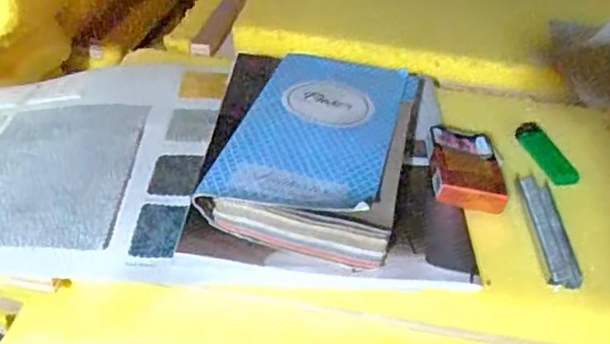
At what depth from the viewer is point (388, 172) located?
0.456 m

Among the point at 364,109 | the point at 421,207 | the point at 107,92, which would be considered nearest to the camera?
the point at 421,207

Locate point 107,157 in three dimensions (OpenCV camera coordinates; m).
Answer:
(-0.159, -0.012, 0.493)

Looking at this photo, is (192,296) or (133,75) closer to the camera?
(192,296)

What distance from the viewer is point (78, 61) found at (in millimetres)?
963

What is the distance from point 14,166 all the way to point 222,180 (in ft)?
0.616

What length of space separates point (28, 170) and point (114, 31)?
55.9 centimetres

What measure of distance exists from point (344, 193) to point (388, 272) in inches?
2.37

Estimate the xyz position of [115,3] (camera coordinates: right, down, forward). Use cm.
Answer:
(-30.0, -26.6, 97.4)

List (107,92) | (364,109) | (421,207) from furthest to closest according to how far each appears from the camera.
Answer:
(107,92) > (364,109) > (421,207)

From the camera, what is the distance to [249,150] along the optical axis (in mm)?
452

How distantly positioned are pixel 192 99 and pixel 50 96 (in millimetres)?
144

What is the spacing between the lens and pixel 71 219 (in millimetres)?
434

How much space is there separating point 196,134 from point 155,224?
115mm

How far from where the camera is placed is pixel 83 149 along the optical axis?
0.502 m

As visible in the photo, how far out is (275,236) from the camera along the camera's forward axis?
412 mm

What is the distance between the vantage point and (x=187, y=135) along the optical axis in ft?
1.733

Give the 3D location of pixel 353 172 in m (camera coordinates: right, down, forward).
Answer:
(0.034, 0.000, 0.439)

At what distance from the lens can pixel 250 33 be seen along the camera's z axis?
2.216 ft

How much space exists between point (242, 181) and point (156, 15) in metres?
0.671

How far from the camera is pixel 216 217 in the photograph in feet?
1.363

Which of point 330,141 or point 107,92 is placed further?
point 107,92
